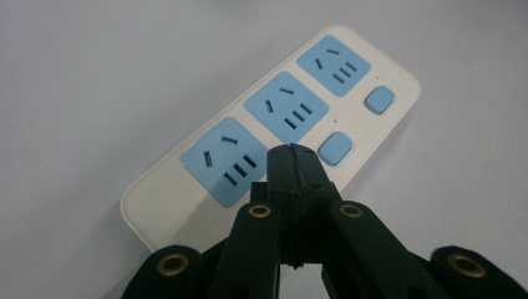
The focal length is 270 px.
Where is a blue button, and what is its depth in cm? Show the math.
Pixel: (334, 147)
Endpoints: (326, 139), (344, 156)
Apparent size = √((344 − 326)² + (156 − 139)²) = 25 px
Actual size ≈ 1.2 cm
Depth = focal length × actual size ÷ apparent size = 270 × 1.2 ÷ 25 = 13.0 cm
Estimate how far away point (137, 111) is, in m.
0.167
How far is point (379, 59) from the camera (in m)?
0.163
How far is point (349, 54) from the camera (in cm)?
16.3
